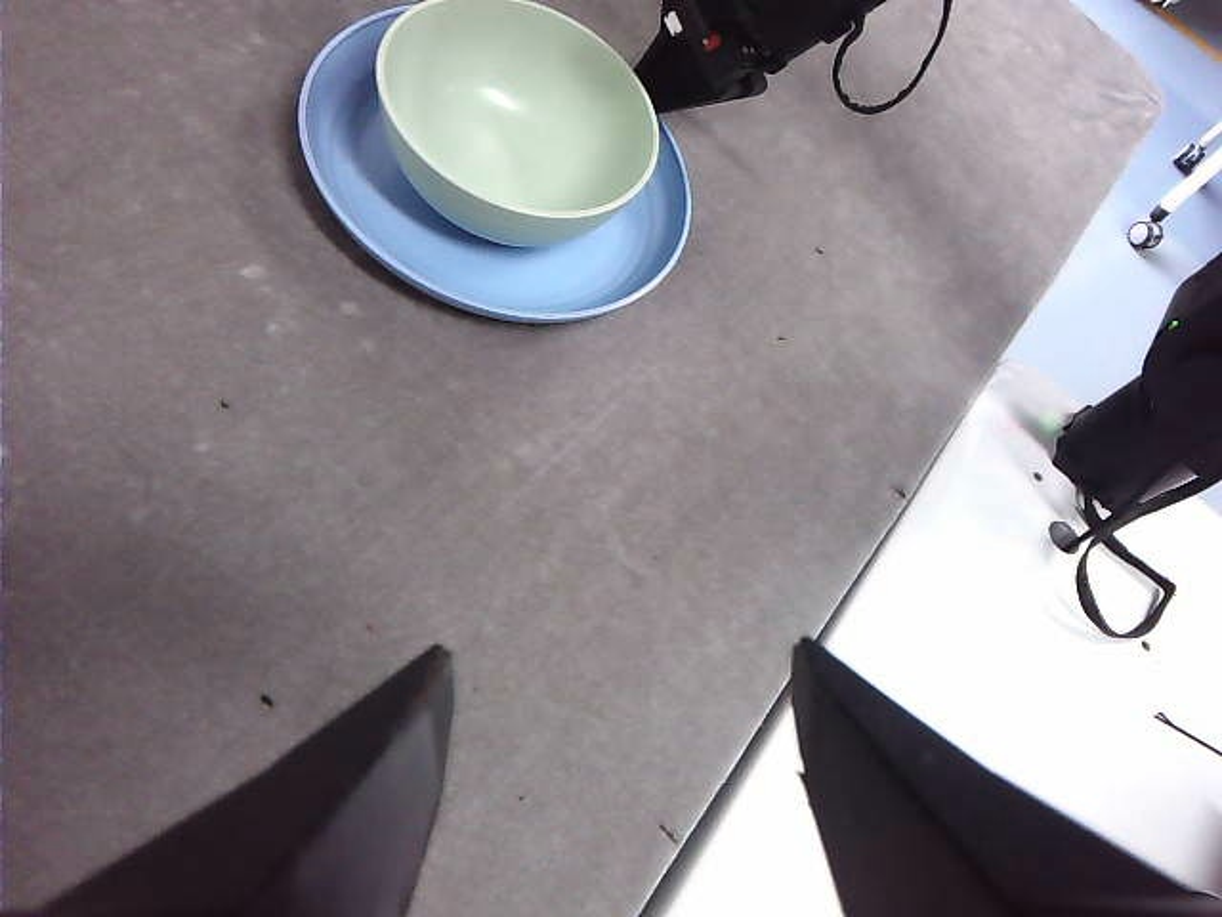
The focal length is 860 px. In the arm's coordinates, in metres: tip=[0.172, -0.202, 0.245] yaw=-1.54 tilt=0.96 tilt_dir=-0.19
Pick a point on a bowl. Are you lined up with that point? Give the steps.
Bowl: pixel (516, 115)
Going straight down, the gripper lands at: (444, 879)
Error right in the image: about -0.004 m
Error up in the image: about 0.383 m
Image right, in the arm's axes = (cos(yaw), sin(yaw)) = (cos(-1.54), sin(-1.54)) = (0.031, -1.000)
Image up, in the arm's axes = (-sin(yaw), cos(yaw)) = (1.000, 0.031)
Move = error right * image right + error up * image up = -0.004 * (0.031, -1.000) + 0.383 * (1.000, 0.031) = (0.383, 0.016) m
New position = tip + move = (0.172, -0.202) + (0.383, 0.016) = (0.555, -0.186) m
Length of the move = sqrt(0.383^2 + 0.016^2) = 0.383 m
Lined up (within 0.02 m)? 0.383 >= 0.02, so no
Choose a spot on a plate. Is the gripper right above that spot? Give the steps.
Plate: pixel (573, 279)
Going straight down, the gripper lands at: (444, 879)
Error right in the image: about 0.034 m
Error up in the image: about 0.279 m
Image right, in the arm's axes = (cos(yaw), sin(yaw)) = (cos(-1.54), sin(-1.54)) = (0.031, -1.000)
Image up, in the arm's axes = (-sin(yaw), cos(yaw)) = (1.000, 0.031)
Move = error right * image right + error up * image up = 0.034 * (0.031, -1.000) + 0.279 * (1.000, 0.031) = (0.280, -0.025) m
New position = tip + move = (0.172, -0.202) + (0.280, -0.025) = (0.452, -0.227) m
Length of the move = sqrt(0.280^2 + (-0.025)^2) = 0.281 m
Lined up (within 0.02 m)? 0.281 >= 0.02, so no
